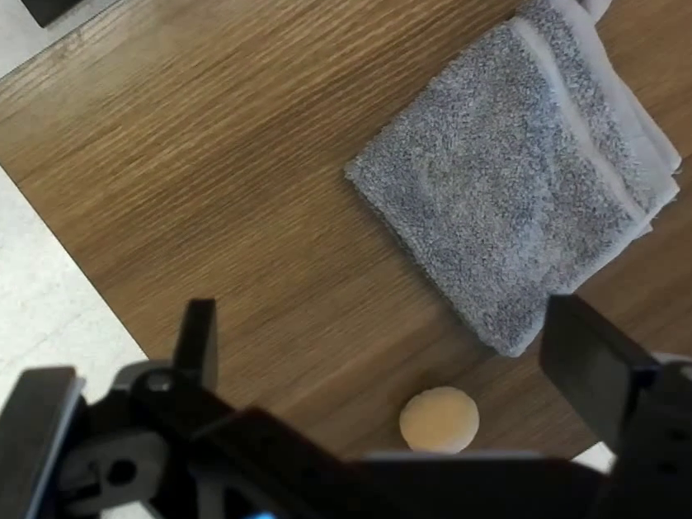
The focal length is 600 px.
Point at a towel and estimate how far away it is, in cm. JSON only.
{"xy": [504, 179], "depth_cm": 39.4}
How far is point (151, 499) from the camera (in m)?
0.110
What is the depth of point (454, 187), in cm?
39.3
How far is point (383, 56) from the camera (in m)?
0.378
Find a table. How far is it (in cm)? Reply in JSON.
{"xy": [183, 170], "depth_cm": 38.0}
